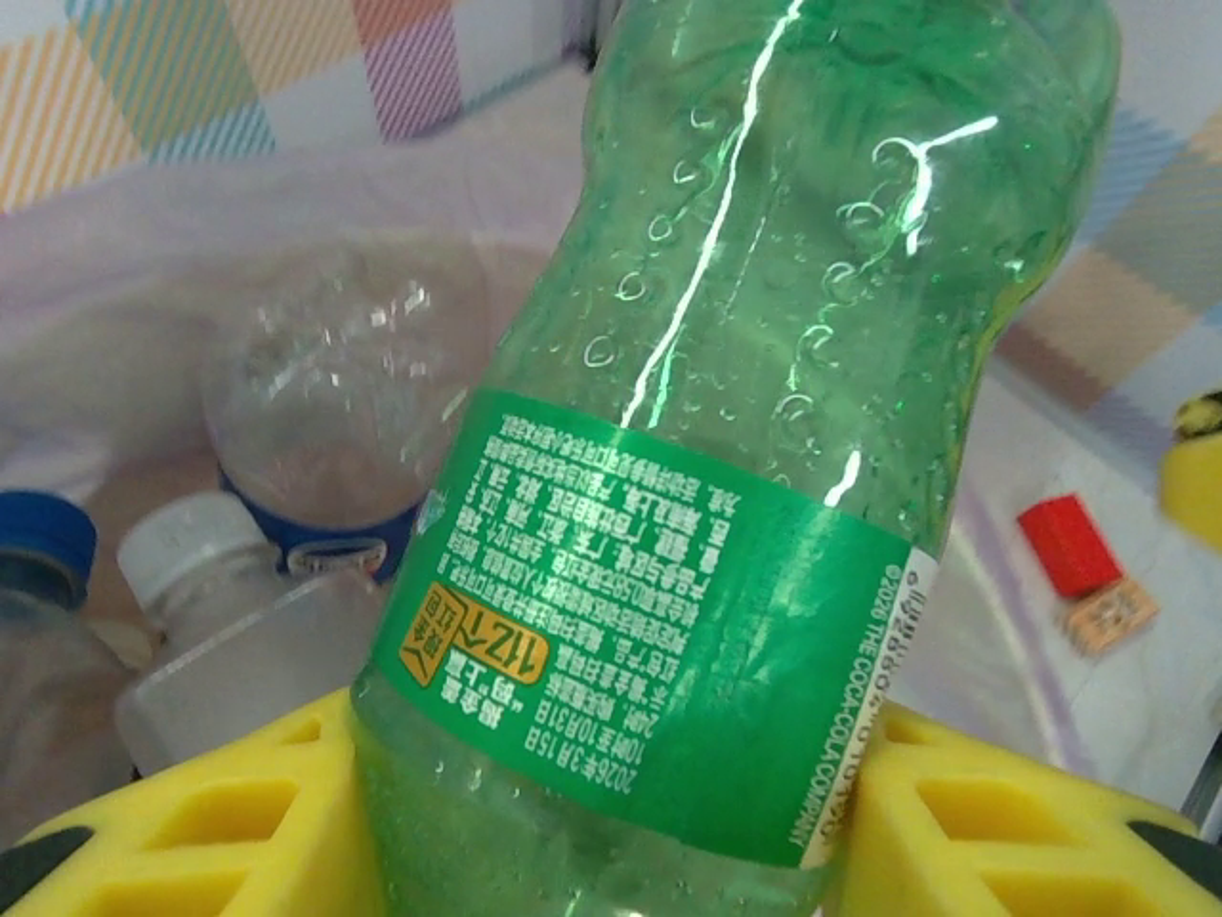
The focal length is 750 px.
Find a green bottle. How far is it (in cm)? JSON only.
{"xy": [669, 568], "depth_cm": 6.7}
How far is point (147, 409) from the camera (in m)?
0.196
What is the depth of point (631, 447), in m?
0.069
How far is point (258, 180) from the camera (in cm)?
17.7
